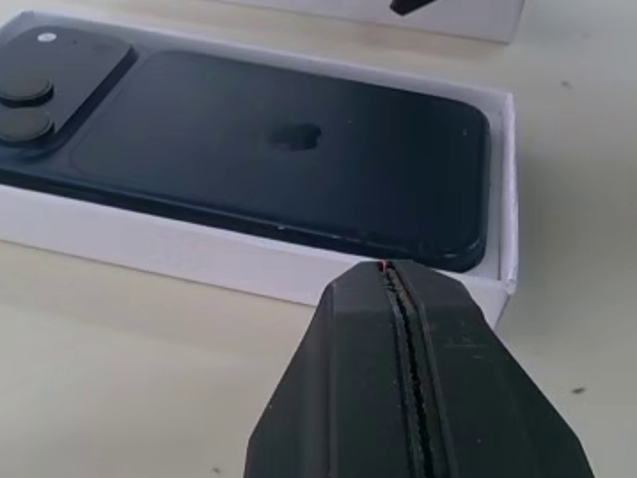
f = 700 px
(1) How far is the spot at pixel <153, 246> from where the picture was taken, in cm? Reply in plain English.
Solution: The spot at pixel <153, 246> appears at a camera distance of 18.3cm.
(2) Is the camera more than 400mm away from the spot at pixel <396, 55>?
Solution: No
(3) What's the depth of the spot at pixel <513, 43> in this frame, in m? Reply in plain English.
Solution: The range from the camera to the spot at pixel <513, 43> is 0.303m.
